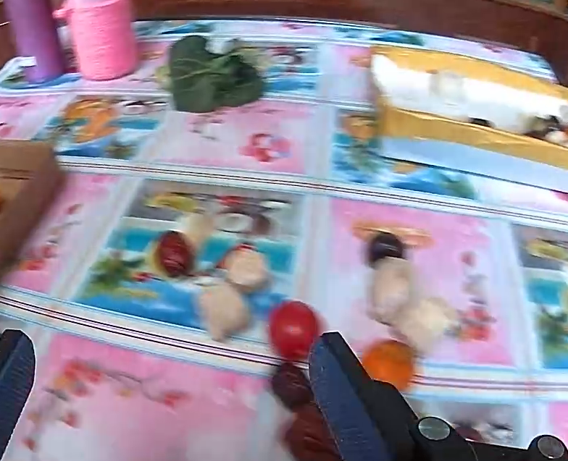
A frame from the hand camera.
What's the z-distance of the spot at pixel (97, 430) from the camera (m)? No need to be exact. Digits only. 0.19
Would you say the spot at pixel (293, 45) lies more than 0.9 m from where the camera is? Nope.
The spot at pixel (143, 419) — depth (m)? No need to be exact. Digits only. 0.20
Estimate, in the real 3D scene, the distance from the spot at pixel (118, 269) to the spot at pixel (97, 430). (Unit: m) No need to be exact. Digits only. 0.11
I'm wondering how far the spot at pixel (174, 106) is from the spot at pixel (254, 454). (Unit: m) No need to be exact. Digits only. 0.34
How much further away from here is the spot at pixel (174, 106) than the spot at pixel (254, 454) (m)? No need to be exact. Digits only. 0.24
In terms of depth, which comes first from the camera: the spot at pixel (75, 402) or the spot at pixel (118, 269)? spot at pixel (75, 402)
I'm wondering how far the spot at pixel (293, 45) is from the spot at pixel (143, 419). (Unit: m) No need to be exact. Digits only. 0.48
